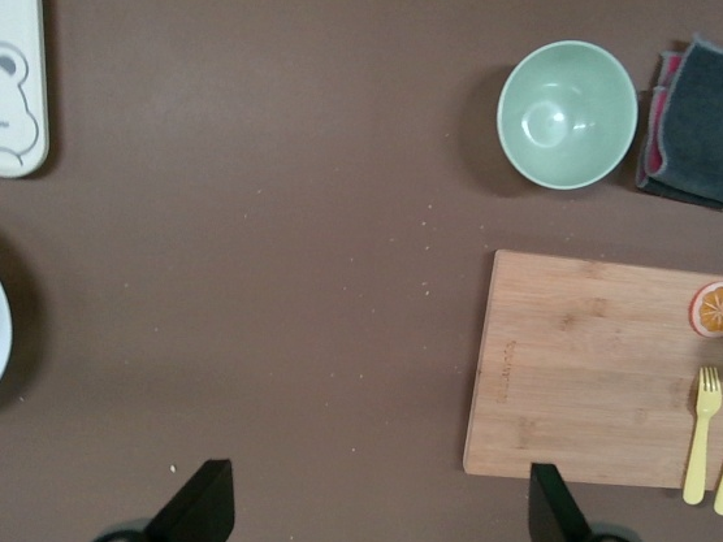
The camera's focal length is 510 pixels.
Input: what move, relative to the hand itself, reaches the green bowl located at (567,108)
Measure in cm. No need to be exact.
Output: right 15 cm; up 19 cm; forward 31 cm
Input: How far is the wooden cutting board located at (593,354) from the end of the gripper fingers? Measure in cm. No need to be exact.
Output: 39 cm
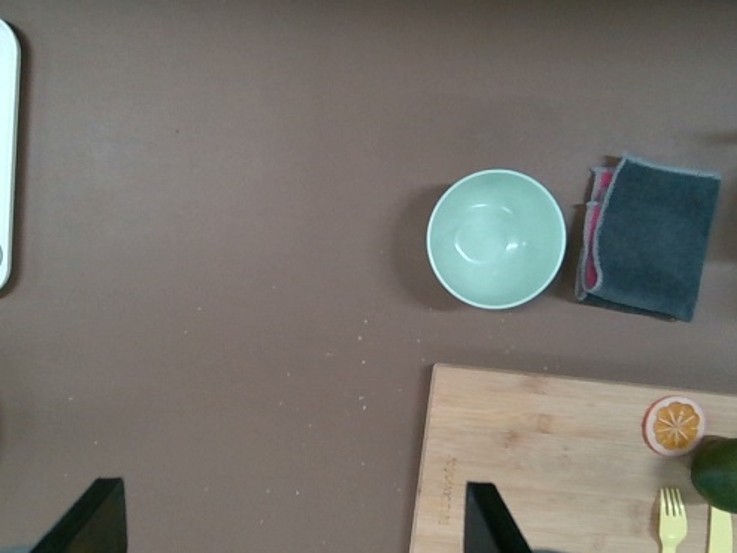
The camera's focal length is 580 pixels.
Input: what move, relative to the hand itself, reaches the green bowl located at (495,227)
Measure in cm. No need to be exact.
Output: right 16 cm; up 7 cm; forward 38 cm
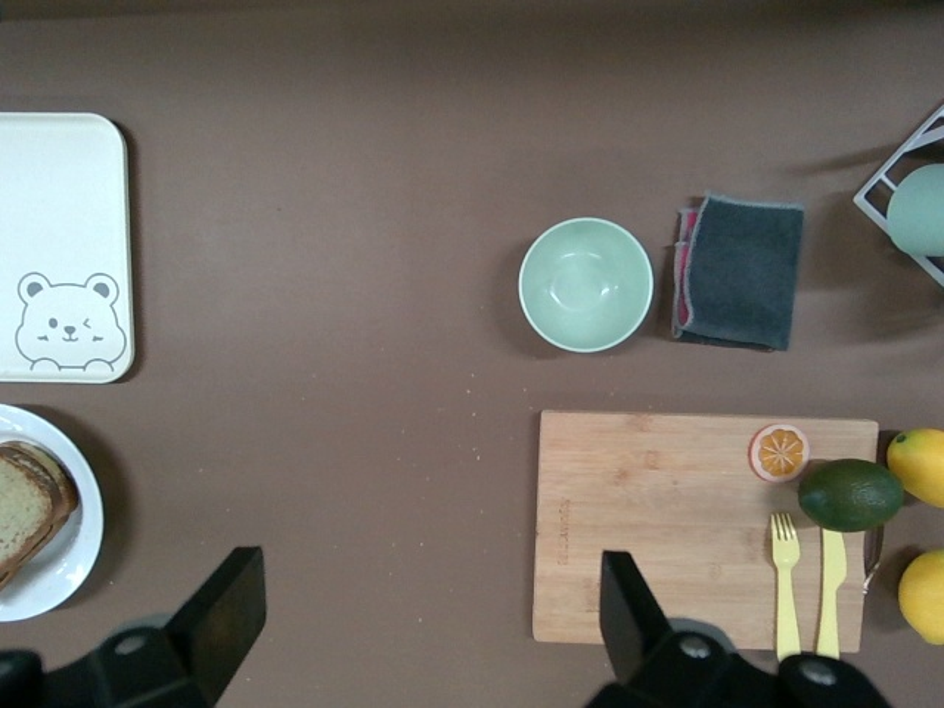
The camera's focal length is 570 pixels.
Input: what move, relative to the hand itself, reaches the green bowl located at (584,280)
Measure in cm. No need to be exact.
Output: right 12 cm; up 9 cm; forward 40 cm
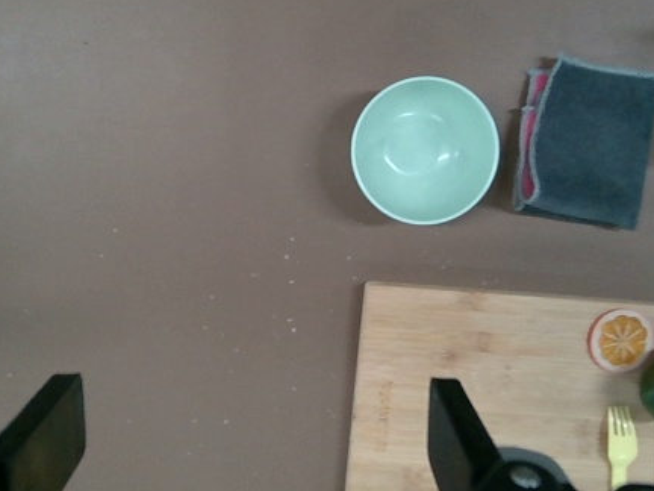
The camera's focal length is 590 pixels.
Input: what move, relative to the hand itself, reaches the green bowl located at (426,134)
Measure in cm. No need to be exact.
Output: right 12 cm; up 6 cm; forward 35 cm
